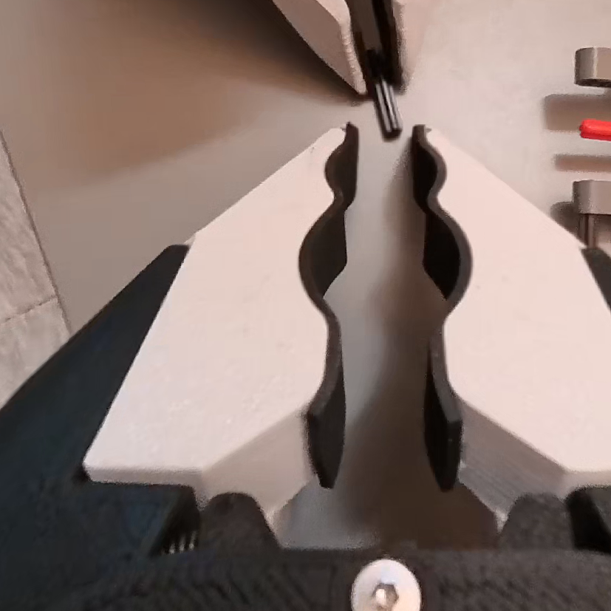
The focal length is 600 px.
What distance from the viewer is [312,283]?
9.4 centimetres

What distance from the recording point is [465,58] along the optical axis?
148mm

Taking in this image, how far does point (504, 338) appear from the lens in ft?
0.256

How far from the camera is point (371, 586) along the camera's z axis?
5.8cm

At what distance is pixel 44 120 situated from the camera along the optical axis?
159 mm

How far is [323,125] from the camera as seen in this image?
15.1 centimetres

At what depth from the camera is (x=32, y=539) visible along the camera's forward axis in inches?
2.64

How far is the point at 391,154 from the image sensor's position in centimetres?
14.9

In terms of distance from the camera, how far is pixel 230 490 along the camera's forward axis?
0.071 metres
